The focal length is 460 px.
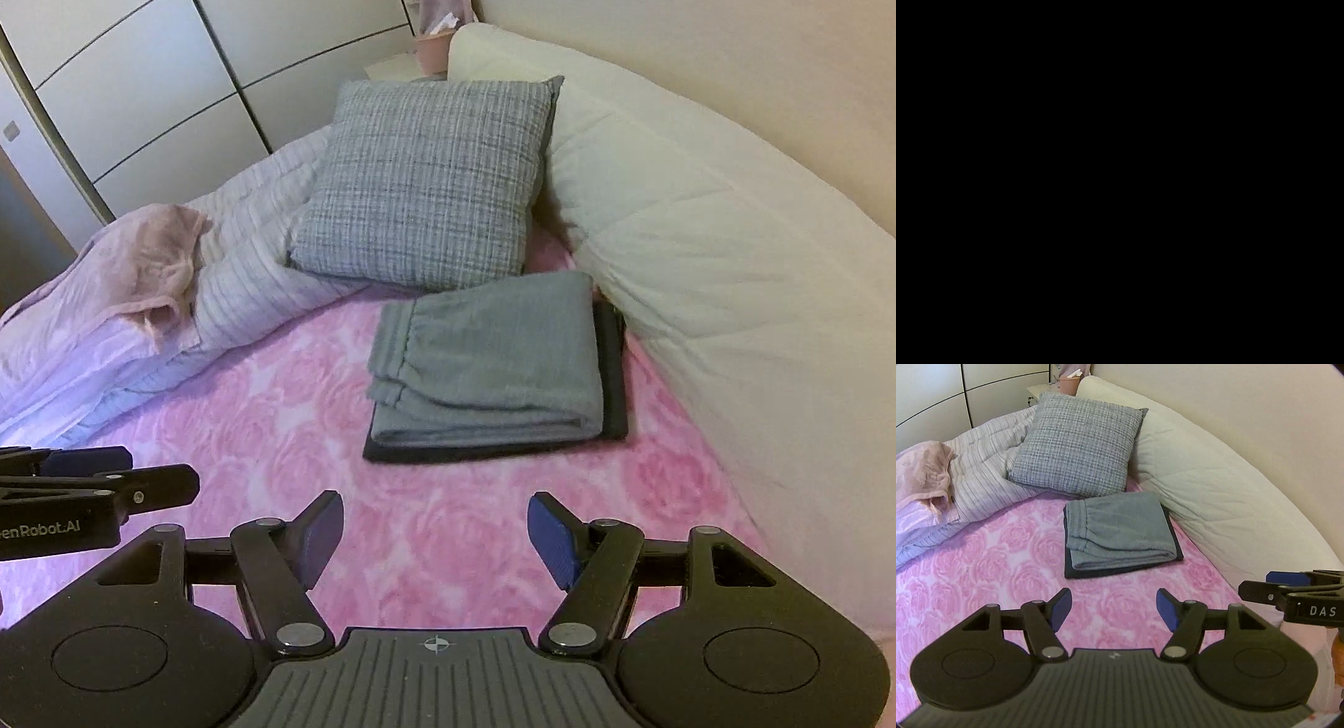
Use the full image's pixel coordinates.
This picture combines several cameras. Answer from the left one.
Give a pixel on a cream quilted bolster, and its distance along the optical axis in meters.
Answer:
(747, 272), 0.398 meters

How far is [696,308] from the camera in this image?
1.549ft

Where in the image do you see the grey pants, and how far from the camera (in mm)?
[486,359], 573 mm

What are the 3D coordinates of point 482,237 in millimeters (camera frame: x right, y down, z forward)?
(53, -189, 675)

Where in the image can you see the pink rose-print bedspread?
(251, 433)

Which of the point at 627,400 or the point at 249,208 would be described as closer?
the point at 627,400

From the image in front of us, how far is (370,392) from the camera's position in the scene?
609mm

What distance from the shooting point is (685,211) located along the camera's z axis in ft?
1.536

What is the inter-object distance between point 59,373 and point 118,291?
0.234 meters

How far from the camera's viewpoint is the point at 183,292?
2.580 feet

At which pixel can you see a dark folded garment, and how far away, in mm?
[614,370], 551 mm

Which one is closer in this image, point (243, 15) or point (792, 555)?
point (792, 555)

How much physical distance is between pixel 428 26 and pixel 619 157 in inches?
46.68

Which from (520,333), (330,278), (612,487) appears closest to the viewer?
(612,487)

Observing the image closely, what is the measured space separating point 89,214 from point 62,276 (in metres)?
1.306

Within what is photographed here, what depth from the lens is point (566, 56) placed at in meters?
0.692

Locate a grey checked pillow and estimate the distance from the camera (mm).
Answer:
(432, 184), 679 mm

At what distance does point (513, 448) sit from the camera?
54.7cm

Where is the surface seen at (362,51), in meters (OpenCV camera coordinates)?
(-0.374, -1.424, 1.728)

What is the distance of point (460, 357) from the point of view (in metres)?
0.583

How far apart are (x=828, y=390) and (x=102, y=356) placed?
1068 mm

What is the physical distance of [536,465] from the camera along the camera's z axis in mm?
536
